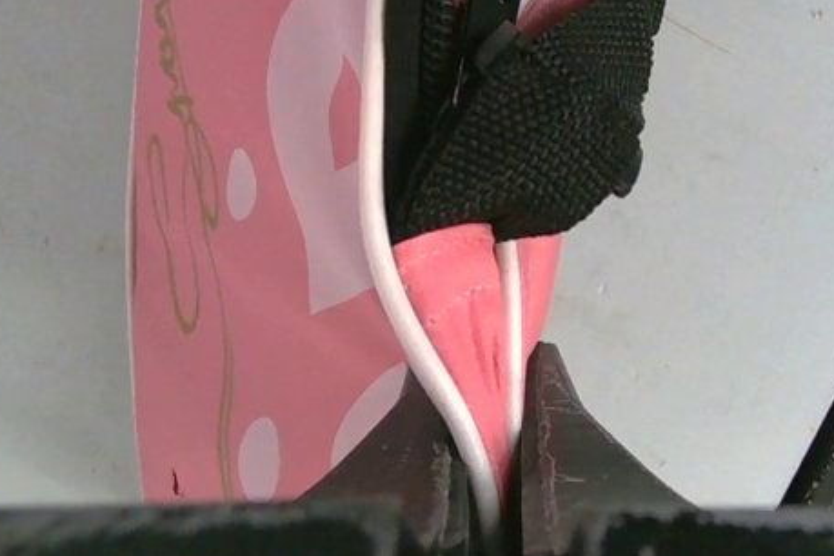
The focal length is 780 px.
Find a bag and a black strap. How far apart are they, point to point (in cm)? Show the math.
Bag: pixel (389, 80), depth: about 9.5 cm
Black strap: pixel (529, 157), depth: about 9.4 cm
Offset in the image plane: about 2.0 cm
Depth offset = 9.5 - 9.4 = 0.1 cm
Straight-line distance = sqrt(offset in the image plane^2 + depth offset^2) = sqrt(2.0^2 + 0.1^2) = 2.0 cm
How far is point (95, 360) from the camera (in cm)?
29.2
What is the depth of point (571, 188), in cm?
9.6
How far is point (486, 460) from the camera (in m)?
0.091
